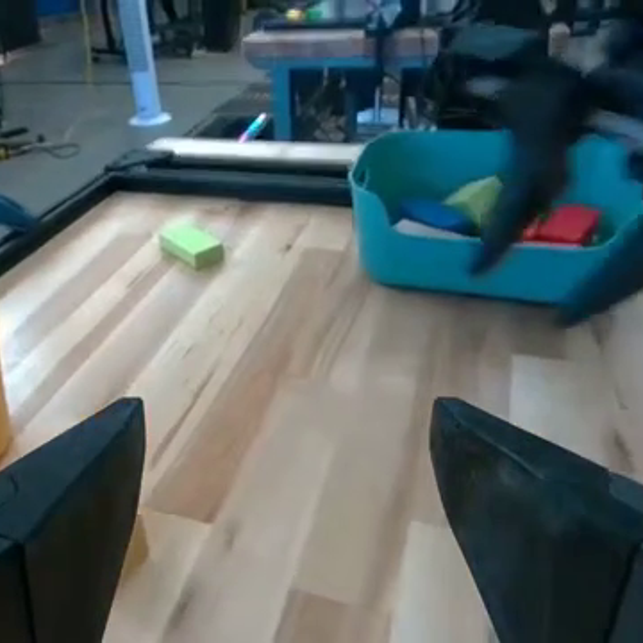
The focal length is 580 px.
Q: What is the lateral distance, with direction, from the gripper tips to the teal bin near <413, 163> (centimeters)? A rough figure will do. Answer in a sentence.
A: Taken left-right from the claw, the teal bin near <413, 163> is located 14 centimeters right.
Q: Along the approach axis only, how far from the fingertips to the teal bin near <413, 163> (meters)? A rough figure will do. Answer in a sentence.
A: The fingertips would come level with the teal bin near <413, 163> after a forward move of 0.42 meters.
